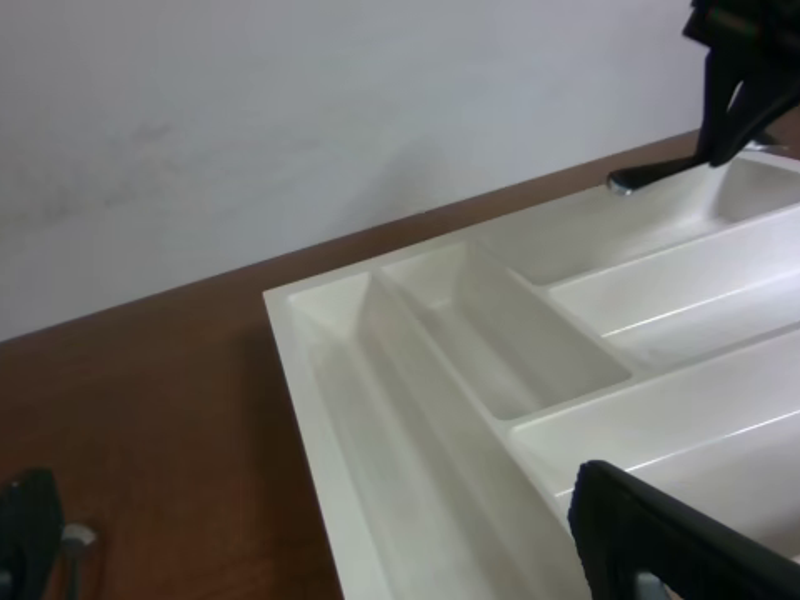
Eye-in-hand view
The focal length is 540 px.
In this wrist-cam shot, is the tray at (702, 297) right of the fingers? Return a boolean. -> True
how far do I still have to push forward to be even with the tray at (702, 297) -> 271mm
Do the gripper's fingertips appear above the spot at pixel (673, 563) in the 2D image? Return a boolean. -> True
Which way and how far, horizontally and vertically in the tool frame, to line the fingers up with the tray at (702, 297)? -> Right by 270mm and down by 92mm
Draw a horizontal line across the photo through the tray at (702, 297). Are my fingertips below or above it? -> Below
